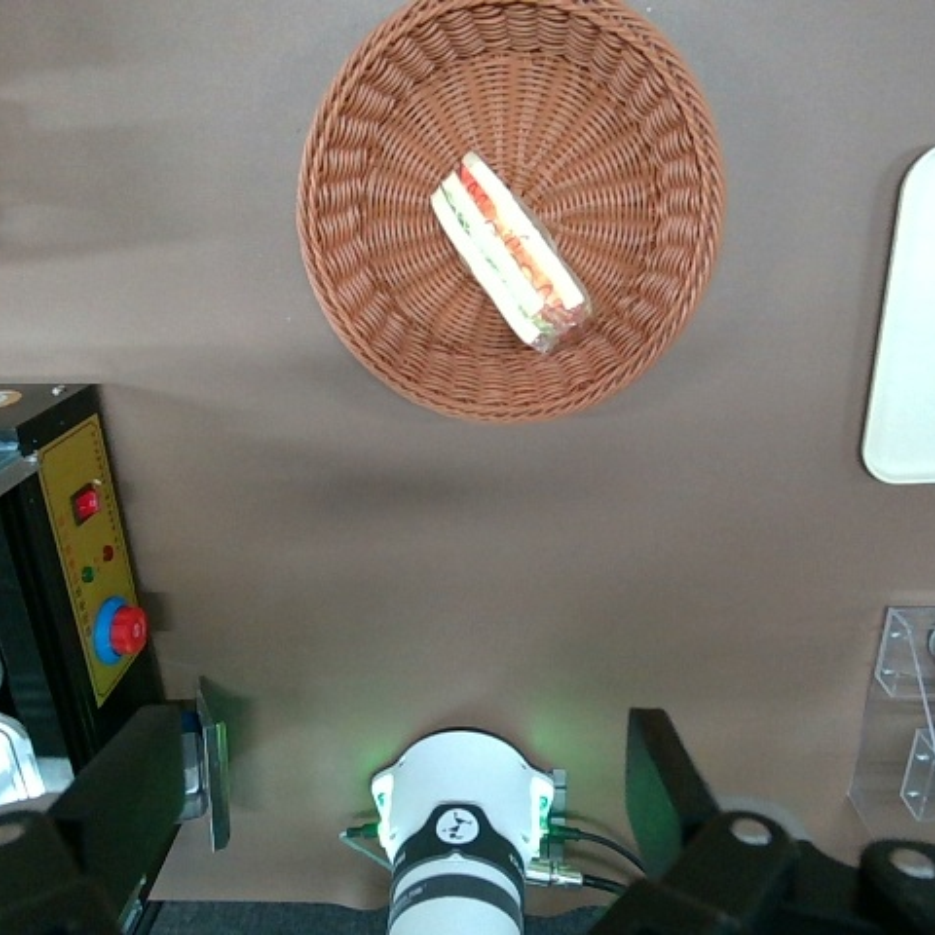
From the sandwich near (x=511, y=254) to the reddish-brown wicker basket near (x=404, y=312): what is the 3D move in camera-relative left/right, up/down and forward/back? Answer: left: 78 millimeters, down: 17 millimeters, forward: 97 millimeters
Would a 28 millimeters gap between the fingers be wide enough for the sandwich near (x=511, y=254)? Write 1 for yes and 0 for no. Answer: 0
